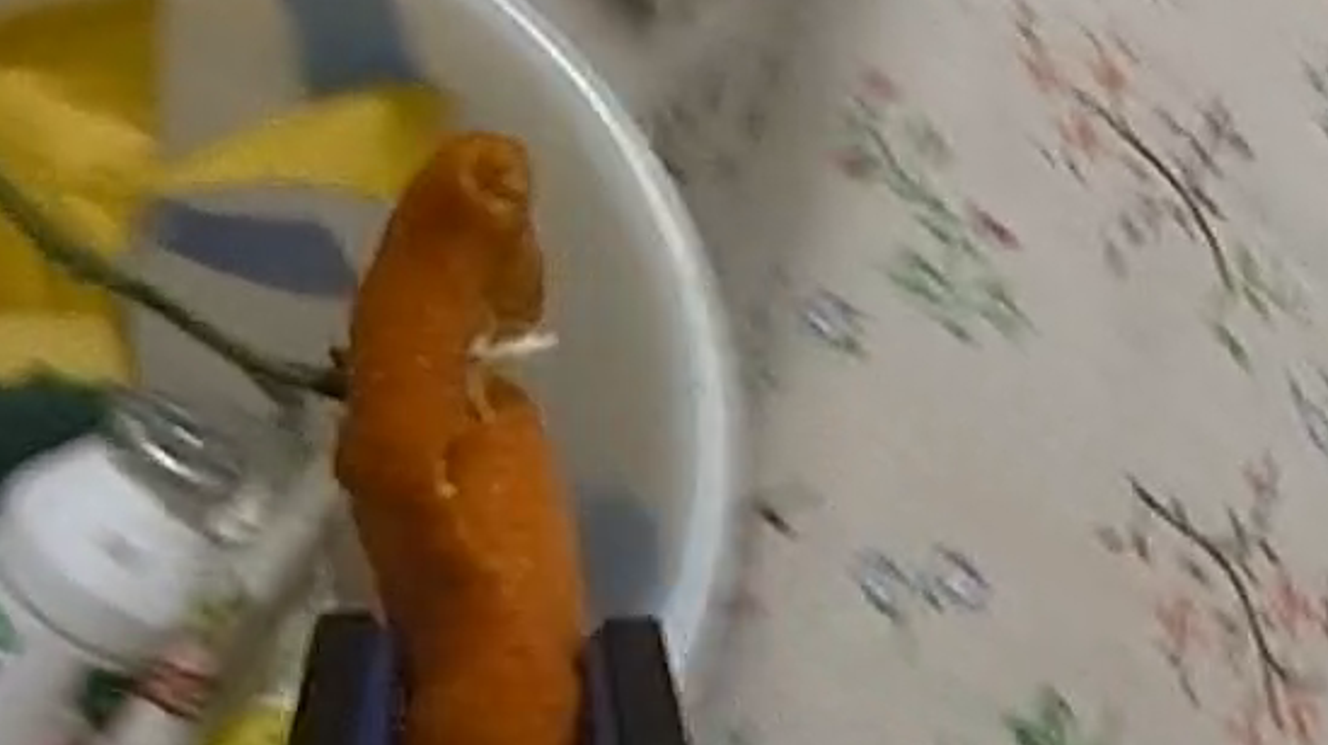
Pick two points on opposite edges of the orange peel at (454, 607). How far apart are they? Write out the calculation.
Real span ≈ 1.7 cm
Opposite edges: (379, 617), (586, 590)
Span in the image = sqrt((586 - 379)^2 + (617 - 590)^2) = 209 px
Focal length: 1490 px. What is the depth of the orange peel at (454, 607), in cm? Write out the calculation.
Depth = focal length * real span / span in the image = 1490 * 1.7 / 209 = 12.1 cm
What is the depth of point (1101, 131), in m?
0.276
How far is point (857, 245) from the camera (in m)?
0.242
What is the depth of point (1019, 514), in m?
0.225
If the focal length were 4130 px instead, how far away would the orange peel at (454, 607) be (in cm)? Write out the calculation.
Depth = focal length * real span / span in the image = 4130 * 1.7 / 209 = 33.6 cm
